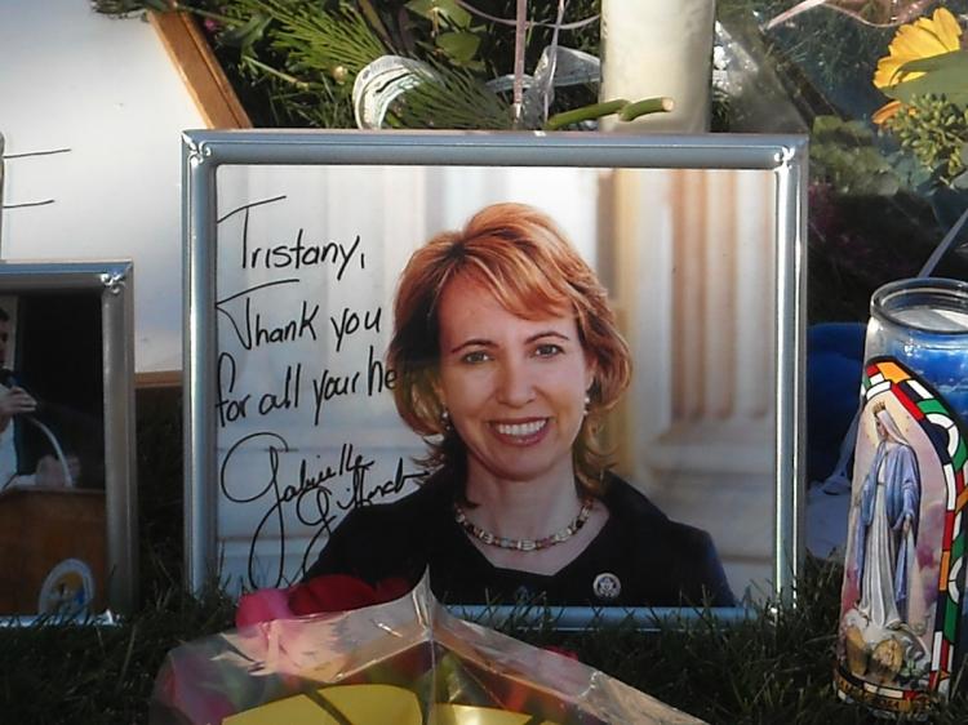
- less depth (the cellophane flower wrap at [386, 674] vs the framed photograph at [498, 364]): cellophane flower wrap
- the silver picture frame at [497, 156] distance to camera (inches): 35
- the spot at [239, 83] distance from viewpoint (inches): 46
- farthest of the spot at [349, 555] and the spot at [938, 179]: spot at [938, 179]
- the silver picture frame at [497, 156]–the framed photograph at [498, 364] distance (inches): 4
